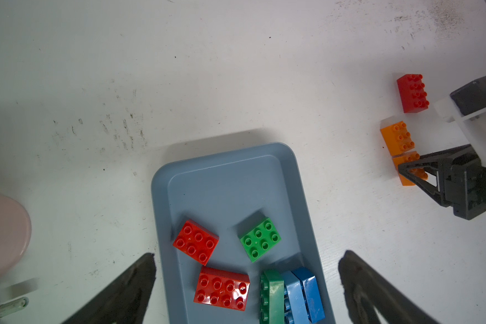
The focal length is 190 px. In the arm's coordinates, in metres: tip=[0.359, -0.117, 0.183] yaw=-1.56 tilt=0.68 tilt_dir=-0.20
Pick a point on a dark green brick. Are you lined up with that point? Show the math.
Dark green brick: pixel (272, 296)
Going straight down, the gripper lands at: (229, 218)
Error right in the picture ≈ 0.051 m
Error up in the picture ≈ -0.083 m
Picture right, in the arm's axes = (cos(yaw), sin(yaw)) = (cos(-1.56), sin(-1.56)) = (0.011, -1.000)
Picture up, in the arm's axes = (-sin(yaw), cos(yaw)) = (1.000, 0.011)
Move = error right × picture right + error up × picture up = 0.051 × (0.011, -1.000) + (-0.083) × (1.000, 0.011) = (-0.082, -0.052) m
Goal = tip + move = (0.359, -0.117) + (-0.082, -0.052) = (0.277, -0.169) m
Length of the move = √((-0.082)² + (-0.052)²) = 0.097 m
Lined up (within 0.02 m)? 0.097 ≥ 0.02, so no
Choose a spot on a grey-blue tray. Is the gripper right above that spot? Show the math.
Grey-blue tray: pixel (225, 176)
Going straight down, the gripper lands at: (229, 218)
Error right in the picture ≈ -0.006 m
Error up in the picture ≈ 0.055 m
Picture right, in the arm's axes = (cos(yaw), sin(yaw)) = (cos(-1.56), sin(-1.56)) = (0.011, -1.000)
Picture up, in the arm's axes = (-sin(yaw), cos(yaw)) = (1.000, 0.011)
Move = error right × picture right + error up × picture up = -0.006 × (0.011, -1.000) + 0.055 × (1.000, 0.011) = (0.055, 0.007) m
Goal = tip + move = (0.359, -0.117) + (0.055, 0.007) = (0.414, -0.110) m
Length of the move = √(0.055² + 0.007²) = 0.055 m
Lined up (within 0.02 m)? 0.055 ≥ 0.02, so no
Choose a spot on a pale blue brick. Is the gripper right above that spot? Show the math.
Pale blue brick: pixel (291, 296)
Going straight down, the gripper lands at: (229, 218)
Error right in the picture ≈ 0.076 m
Error up in the picture ≈ -0.086 m
Picture right, in the arm's axes = (cos(yaw), sin(yaw)) = (cos(-1.56), sin(-1.56)) = (0.011, -1.000)
Picture up, in the arm's axes = (-sin(yaw), cos(yaw)) = (1.000, 0.011)
Move = error right × picture right + error up × picture up = 0.076 × (0.011, -1.000) + (-0.086) × (1.000, 0.011) = (-0.085, -0.077) m
Goal = tip + move = (0.359, -0.117) + (-0.085, -0.077) = (0.274, -0.194) m
Length of the move = √((-0.085)² + (-0.077)²) = 0.115 m
Lined up (within 0.02 m)? 0.115 ≥ 0.02, so no
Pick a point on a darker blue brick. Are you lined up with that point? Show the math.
Darker blue brick: pixel (310, 293)
Going straight down, the gripper lands at: (229, 218)
Error right in the picture ≈ 0.100 m
Error up in the picture ≈ -0.084 m
Picture right, in the arm's axes = (cos(yaw), sin(yaw)) = (cos(-1.56), sin(-1.56)) = (0.011, -1.000)
Picture up, in the arm's axes = (-sin(yaw), cos(yaw)) = (1.000, 0.011)
Move = error right × picture right + error up × picture up = 0.100 × (0.011, -1.000) + (-0.084) × (1.000, 0.011) = (-0.083, -0.101) m
Goal = tip + move = (0.359, -0.117) + (-0.083, -0.101) = (0.276, -0.218) m
Length of the move = √((-0.083)² + (-0.101)²) = 0.131 m
Lined up (within 0.02 m)? 0.131 ≥ 0.02, so no
